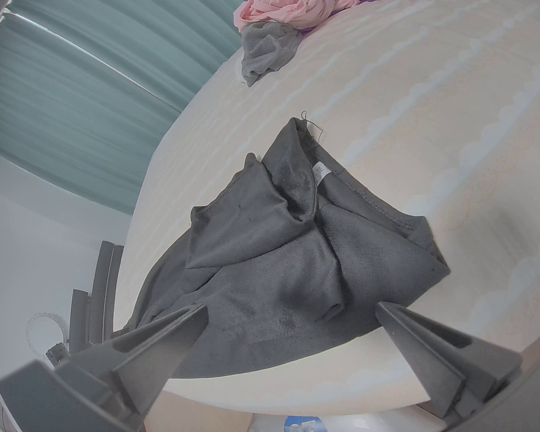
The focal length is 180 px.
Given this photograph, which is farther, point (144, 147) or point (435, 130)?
point (144, 147)

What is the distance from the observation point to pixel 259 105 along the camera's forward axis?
299 millimetres

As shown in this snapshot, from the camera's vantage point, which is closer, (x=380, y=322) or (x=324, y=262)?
(x=380, y=322)

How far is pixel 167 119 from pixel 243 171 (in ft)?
5.630

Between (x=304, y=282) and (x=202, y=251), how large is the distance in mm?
146

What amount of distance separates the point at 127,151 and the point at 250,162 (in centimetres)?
203.9

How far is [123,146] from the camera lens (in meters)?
1.506

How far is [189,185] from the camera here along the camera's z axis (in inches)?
15.02

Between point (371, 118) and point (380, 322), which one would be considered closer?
point (380, 322)

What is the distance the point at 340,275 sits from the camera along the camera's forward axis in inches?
4.27

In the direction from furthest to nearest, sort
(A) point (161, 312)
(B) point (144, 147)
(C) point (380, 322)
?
(B) point (144, 147)
(A) point (161, 312)
(C) point (380, 322)

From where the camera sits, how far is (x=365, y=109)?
14.9 cm

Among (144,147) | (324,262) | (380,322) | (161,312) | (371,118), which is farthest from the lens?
(144,147)

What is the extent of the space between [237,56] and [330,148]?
99.4 centimetres

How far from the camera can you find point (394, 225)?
0.102 metres

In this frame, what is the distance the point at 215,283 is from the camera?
186 mm

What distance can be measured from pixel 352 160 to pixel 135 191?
2515mm

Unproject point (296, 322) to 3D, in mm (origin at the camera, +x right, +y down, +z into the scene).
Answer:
(17, 71, 113)

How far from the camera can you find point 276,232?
0.144 meters

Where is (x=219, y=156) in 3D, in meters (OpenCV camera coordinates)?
(-0.093, -0.107, 0.324)

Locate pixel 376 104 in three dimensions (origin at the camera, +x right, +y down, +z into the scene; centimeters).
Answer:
(9.9, -10.7, 14.1)

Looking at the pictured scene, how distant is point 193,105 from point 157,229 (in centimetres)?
79.3

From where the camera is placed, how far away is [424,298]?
0.078 meters
